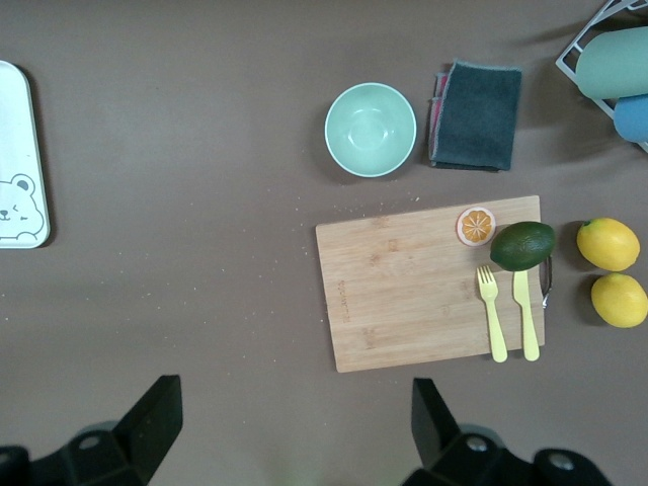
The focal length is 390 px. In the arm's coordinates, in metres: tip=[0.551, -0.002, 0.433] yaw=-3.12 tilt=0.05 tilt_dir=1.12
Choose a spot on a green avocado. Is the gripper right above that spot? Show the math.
Green avocado: pixel (522, 245)
Going straight down, the gripper lands at: (323, 238)
Error right in the picture ≈ 0.267 m
Error up in the picture ≈ -0.003 m
Picture right, in the arm's axes = (cos(yaw), sin(yaw)) = (cos(-3.12), sin(-3.12)) = (-1.000, -0.022)
Picture up, in the arm's axes = (-sin(yaw), cos(yaw)) = (0.022, -1.000)
Move = error right * picture right + error up * picture up = 0.267 * (-1.000, -0.022) + (-0.003) * (0.022, -1.000) = (-0.267, -0.003) m
New position = tip + move = (0.551, -0.002) + (-0.267, -0.003) = (0.284, -0.005) m
Length of the move = sqrt((-0.267)^2 + (-0.003)^2) = 0.267 m
Lined up (within 0.02 m)? 0.267 >= 0.02, so no
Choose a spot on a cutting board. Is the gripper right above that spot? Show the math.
Cutting board: pixel (403, 303)
Going straight down, the gripper lands at: (323, 238)
Error right in the picture ≈ 0.121 m
Error up in the picture ≈ -0.100 m
Picture right, in the arm's axes = (cos(yaw), sin(yaw)) = (cos(-3.12), sin(-3.12)) = (-1.000, -0.022)
Picture up, in the arm's axes = (-sin(yaw), cos(yaw)) = (0.022, -1.000)
Move = error right * picture right + error up * picture up = 0.121 * (-1.000, -0.022) + (-0.100) * (0.022, -1.000) = (-0.123, 0.097) m
New position = tip + move = (0.551, -0.002) + (-0.123, 0.097) = (0.428, 0.095) m
Length of the move = sqrt((-0.123)^2 + 0.097^2) = 0.157 m
Lined up (within 0.02 m)? 0.157 >= 0.02, so no
